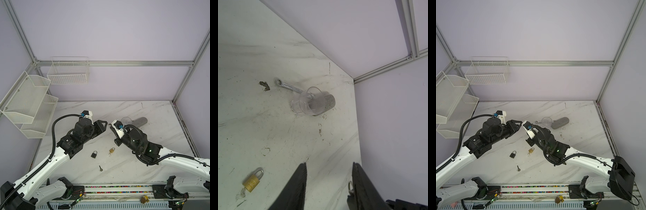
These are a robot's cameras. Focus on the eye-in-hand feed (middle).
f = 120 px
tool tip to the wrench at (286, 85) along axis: 32.1 centimeters
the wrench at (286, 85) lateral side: left
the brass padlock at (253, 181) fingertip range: 26.9 centimeters
